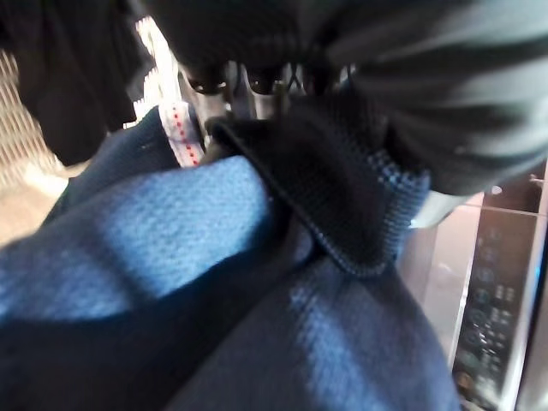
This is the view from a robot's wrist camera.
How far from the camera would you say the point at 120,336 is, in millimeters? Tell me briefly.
48 mm, roughly.
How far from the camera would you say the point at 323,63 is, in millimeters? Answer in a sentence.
I'd estimate 64 mm.
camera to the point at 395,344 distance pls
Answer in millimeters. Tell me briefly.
62 mm.
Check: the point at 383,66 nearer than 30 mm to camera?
No.
